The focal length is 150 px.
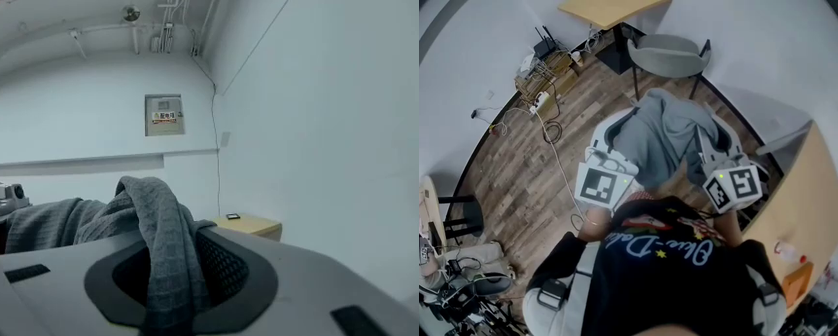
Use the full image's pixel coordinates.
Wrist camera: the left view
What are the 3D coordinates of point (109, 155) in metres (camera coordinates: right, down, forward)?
(-1.034, -0.112, 1.299)

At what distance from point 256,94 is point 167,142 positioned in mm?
1016

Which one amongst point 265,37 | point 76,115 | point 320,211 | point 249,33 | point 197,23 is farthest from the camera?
point 197,23

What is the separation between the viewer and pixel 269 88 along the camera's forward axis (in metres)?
1.010

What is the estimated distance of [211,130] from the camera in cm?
172.3

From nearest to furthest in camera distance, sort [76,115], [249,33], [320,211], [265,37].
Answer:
[320,211] < [265,37] < [249,33] < [76,115]

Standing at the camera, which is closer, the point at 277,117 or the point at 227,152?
the point at 277,117

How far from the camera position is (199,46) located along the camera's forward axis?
1714mm

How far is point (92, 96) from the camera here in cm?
128.0

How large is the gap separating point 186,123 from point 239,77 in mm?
769

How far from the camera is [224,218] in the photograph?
1413 mm

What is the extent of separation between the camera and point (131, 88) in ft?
4.786

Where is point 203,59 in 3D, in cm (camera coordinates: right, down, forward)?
(-4.8, -162.7, 186.6)

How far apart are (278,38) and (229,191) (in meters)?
1.557

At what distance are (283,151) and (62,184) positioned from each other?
2.184m

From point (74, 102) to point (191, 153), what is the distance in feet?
5.177

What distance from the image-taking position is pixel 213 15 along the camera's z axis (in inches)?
49.88

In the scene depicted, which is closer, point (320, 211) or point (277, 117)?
point (320, 211)

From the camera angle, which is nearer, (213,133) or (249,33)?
(249,33)

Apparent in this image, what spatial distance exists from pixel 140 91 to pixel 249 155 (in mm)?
1458

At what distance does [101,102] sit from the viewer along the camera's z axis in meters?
1.317

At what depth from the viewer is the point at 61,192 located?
1155 millimetres

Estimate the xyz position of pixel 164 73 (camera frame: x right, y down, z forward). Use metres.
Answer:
(-0.570, -1.246, 1.628)
